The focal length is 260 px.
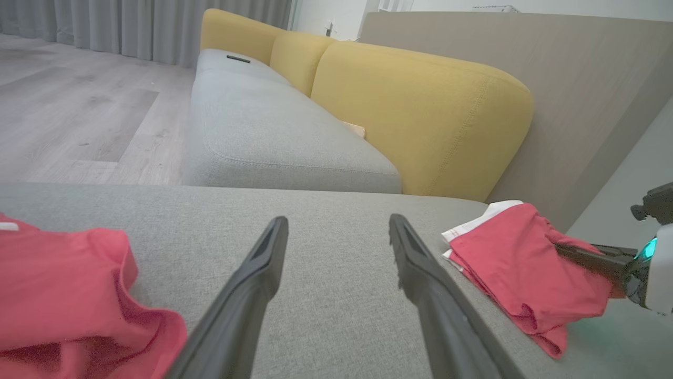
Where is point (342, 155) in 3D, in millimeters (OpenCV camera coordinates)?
(15, -124, 691)

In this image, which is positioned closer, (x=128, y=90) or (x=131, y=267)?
(x=131, y=267)

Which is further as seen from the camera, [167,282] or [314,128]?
[314,128]

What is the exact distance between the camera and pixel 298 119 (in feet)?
2.611

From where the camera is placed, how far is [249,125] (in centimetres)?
65.0

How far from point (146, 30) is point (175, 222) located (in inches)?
141.05

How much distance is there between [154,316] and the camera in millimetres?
152

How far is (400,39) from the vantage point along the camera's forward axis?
135.7 centimetres

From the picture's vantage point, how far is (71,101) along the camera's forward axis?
52.22 inches

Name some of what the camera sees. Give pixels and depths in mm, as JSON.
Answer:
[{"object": "yellow backrest", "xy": [420, 105], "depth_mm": 789}, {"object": "wood floor", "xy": [63, 115], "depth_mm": 1170}, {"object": "crumpled garment", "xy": [63, 285], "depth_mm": 124}, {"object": "grey seat", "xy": [273, 137], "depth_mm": 630}]

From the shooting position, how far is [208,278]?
0.695 ft

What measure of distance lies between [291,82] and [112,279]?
6.352 ft

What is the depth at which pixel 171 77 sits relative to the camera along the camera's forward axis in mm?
2364

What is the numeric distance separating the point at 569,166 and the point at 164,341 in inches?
38.26

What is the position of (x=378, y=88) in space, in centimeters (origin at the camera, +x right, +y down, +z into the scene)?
(16.2, -43.3, 98.1)

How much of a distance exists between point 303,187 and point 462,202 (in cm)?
37.5

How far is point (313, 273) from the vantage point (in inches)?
9.75

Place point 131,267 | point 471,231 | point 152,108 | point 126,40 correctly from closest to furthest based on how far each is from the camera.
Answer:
1. point 131,267
2. point 471,231
3. point 152,108
4. point 126,40
